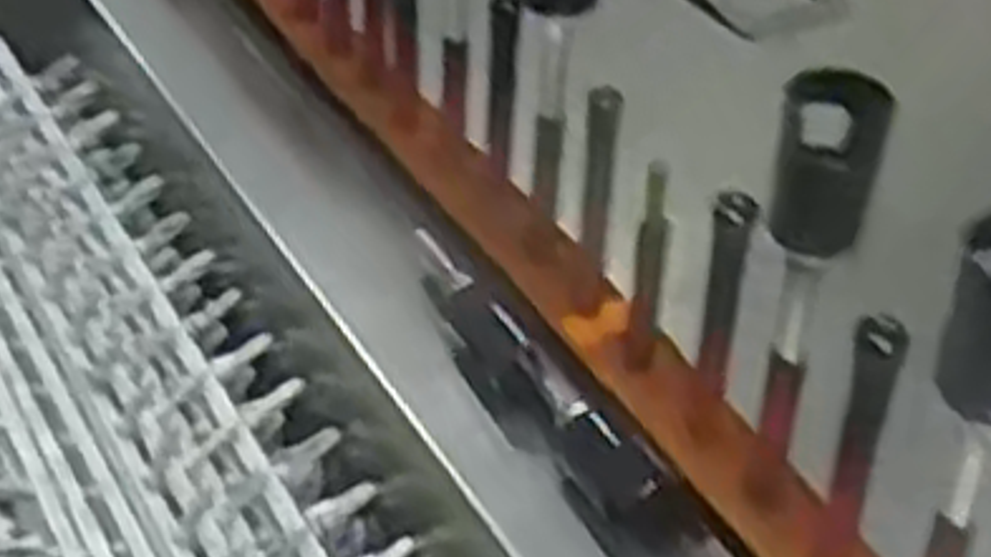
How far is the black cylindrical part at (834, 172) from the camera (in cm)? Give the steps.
Opposite edges: (847, 69), (815, 258)
Actual size ~ 7.9 cm
Apparent size = sqrt((847 - 815)**2 + (258 - 69)**2) = 192 px
Focal length ~ 1530 px
Distance = focal length * actual size / apparent size = 1530 * 7.9 / 192 = 63.0 cm
